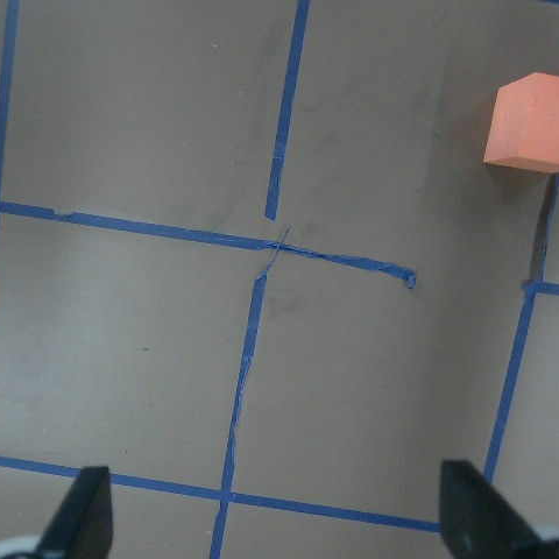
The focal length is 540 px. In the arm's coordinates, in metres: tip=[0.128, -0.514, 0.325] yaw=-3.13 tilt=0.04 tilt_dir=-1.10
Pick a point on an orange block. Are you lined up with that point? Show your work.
Orange block: at (546, 122)
Spot straight below the gripper: (255, 321)
Error right in the image ≈ 0.219 m
Error up in the image ≈ 0.154 m
Image right, in the arm's axes = (cos(yaw), sin(yaw)) = (cos(-3.13), sin(-3.13)) = (-1.000, -0.012)
Image up, in the arm's axes = (-sin(yaw), cos(yaw)) = (0.012, -1.000)
Move = error right × image right + error up × image up = 0.219 × (-1.000, -0.012) + 0.154 × (0.012, -1.000) = (-0.217, -0.157) m
Target = tip + move = (0.128, -0.514) + (-0.217, -0.157) = (-0.089, -0.671) m
Distance to move = √((-0.217)² + (-0.157)²) = 0.268 m
Lined up (within 0.02 m)? 0.268 ≥ 0.02, so no
